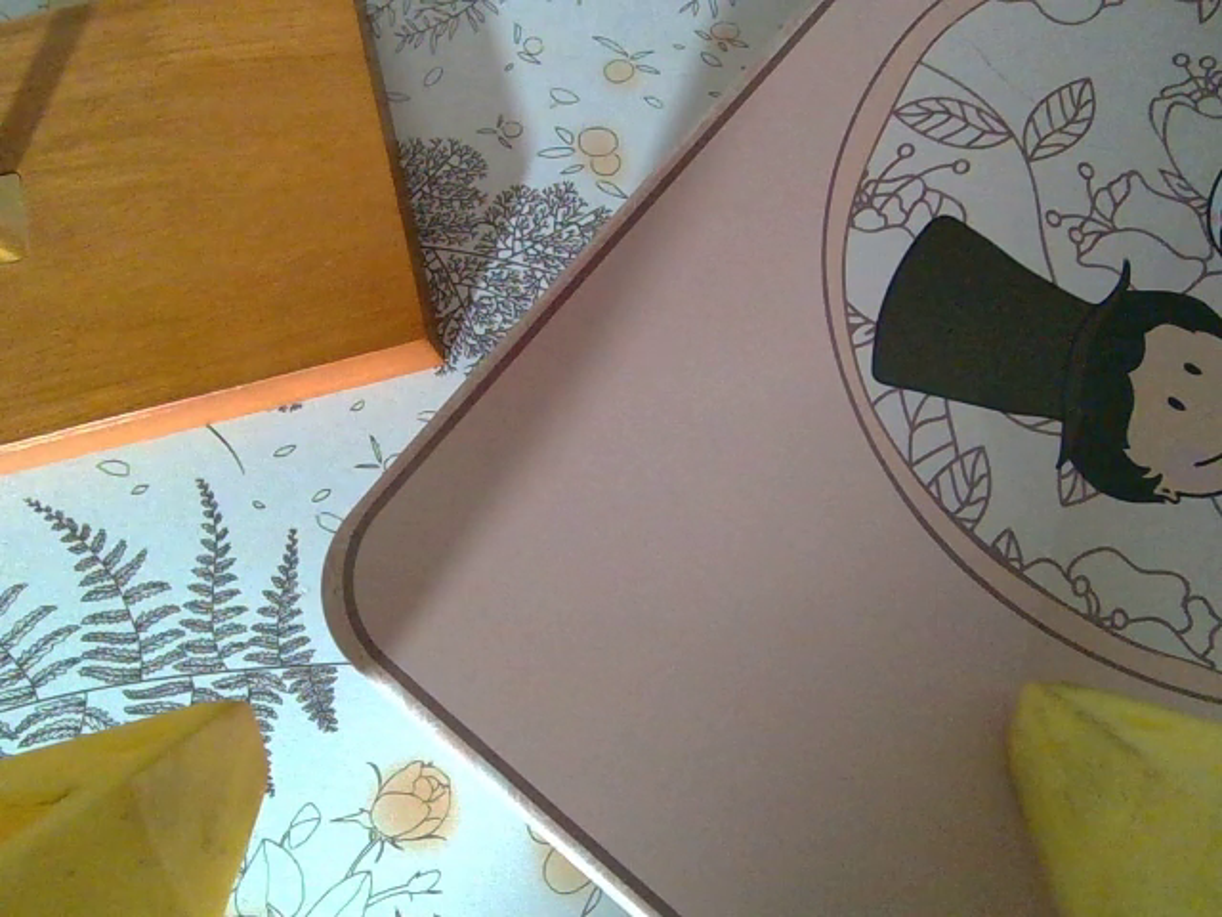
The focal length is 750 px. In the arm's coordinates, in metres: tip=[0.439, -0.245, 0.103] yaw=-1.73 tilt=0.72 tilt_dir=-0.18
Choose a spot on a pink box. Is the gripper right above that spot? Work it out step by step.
Pink box: pixel (764, 574)
Spot straight below the gripper: (631, 732)
Gap right in the image ≈ 0.017 m
Gap up in the image ≈ 0.019 m
Image right, in the arm's axes = (cos(yaw), sin(yaw)) = (cos(-1.73), sin(-1.73)) = (-0.159, -0.987)
Image up, in the arm's axes = (-sin(yaw), cos(yaw)) = (0.987, -0.159)
Move = gap right × image right + gap up × image up = 0.017 × (-0.159, -0.987) + 0.019 × (0.987, -0.159) = (0.016, -0.020) m
Goal = tip + move = (0.439, -0.245) + (0.016, -0.020) = (0.455, -0.265) m
Distance to move = √(0.016² + (-0.020)²) = 0.026 m
Lined up (within 0.02 m)? 0.026 ≥ 0.02, so no
